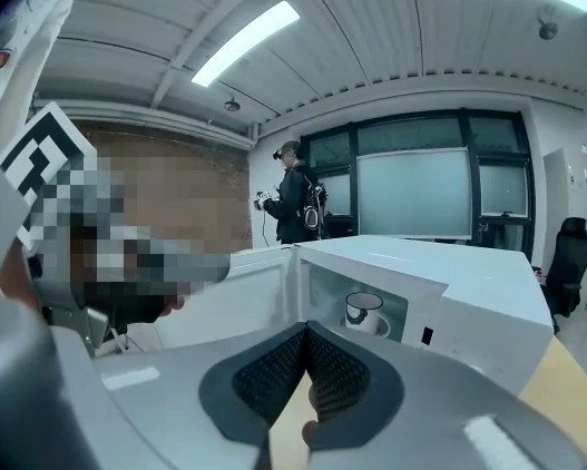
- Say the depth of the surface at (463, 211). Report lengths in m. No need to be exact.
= 1.48
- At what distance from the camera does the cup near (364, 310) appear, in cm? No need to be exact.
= 29
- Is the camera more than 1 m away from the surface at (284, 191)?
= Yep
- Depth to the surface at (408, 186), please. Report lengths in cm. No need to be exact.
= 191
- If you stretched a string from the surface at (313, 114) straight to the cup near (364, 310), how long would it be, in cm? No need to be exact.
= 276
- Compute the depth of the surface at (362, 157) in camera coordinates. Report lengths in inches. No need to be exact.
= 89
